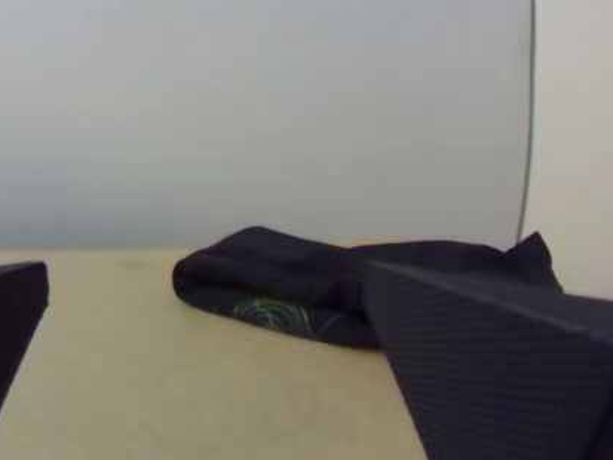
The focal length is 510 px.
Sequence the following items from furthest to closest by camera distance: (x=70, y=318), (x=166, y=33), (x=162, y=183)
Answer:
(x=162, y=183) > (x=166, y=33) > (x=70, y=318)

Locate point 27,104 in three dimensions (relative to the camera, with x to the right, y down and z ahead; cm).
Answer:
(-32.5, -14.2, 52.1)

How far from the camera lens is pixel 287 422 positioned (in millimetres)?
303

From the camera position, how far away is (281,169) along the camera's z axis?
0.643m

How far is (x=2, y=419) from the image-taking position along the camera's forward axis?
26.3 centimetres

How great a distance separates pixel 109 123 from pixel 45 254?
6.79 inches

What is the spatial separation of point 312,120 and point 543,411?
598 mm

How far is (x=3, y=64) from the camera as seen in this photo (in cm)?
49.6

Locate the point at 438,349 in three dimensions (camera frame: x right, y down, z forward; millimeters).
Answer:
(23, 21, 85)

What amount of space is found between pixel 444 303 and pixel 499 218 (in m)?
0.760

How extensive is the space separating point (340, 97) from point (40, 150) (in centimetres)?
38.1

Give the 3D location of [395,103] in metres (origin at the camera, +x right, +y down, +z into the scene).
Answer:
(0.123, -0.166, 0.664)

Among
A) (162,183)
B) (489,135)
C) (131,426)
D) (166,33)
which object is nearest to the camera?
(131,426)

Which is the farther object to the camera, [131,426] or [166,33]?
[166,33]

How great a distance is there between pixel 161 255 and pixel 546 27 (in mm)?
660

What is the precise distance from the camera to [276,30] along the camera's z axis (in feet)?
1.920

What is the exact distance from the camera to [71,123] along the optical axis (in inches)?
21.45

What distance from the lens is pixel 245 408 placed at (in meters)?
0.314

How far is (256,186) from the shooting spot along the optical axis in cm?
63.9

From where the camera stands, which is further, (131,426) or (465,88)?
(465,88)

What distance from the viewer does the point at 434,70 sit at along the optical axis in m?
0.668

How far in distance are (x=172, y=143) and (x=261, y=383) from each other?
351mm

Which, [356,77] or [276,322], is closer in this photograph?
[276,322]
